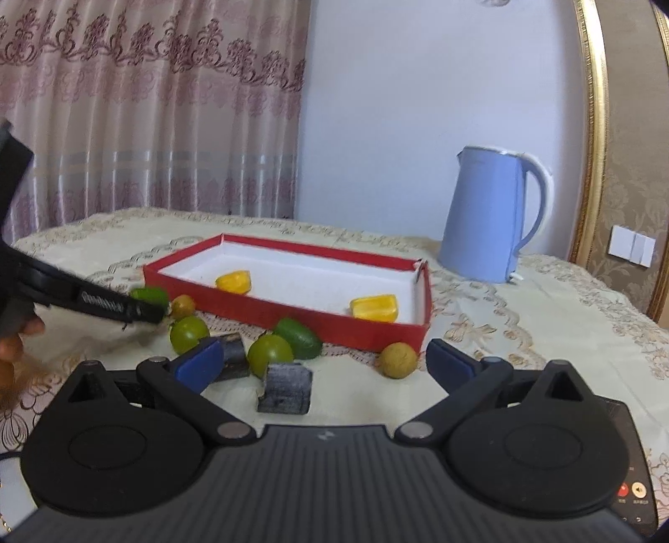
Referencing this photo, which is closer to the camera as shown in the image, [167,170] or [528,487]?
[528,487]

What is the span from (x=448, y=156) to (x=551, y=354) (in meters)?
0.962

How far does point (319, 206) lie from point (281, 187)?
0.698 feet

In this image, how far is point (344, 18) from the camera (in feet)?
3.680

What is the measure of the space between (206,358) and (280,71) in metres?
1.478

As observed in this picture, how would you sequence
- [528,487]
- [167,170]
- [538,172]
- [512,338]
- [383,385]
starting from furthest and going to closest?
[167,170] → [538,172] → [512,338] → [383,385] → [528,487]

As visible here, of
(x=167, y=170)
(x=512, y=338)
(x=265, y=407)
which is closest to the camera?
(x=265, y=407)

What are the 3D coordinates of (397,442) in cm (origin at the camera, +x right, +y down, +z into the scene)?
(1.5, 3.6, 5.5)

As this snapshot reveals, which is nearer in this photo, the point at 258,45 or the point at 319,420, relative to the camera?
the point at 319,420

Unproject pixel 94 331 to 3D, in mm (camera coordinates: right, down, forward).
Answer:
(-223, 65, 237)

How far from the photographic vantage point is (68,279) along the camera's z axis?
0.396 ft

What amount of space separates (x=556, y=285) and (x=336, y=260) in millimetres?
438

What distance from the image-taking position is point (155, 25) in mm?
734

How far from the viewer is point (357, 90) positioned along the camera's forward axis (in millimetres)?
1199

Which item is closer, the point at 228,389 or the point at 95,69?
the point at 228,389

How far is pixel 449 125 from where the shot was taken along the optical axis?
1017 mm

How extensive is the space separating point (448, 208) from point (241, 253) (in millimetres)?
898

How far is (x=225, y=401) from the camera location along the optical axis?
0.194 metres

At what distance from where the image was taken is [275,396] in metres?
0.180

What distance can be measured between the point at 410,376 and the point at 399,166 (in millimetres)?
1087

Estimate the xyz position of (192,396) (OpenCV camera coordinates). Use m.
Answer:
(-0.033, 0.033, 0.068)

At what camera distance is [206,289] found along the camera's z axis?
0.965ft

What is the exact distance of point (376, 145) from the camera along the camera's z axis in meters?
1.218
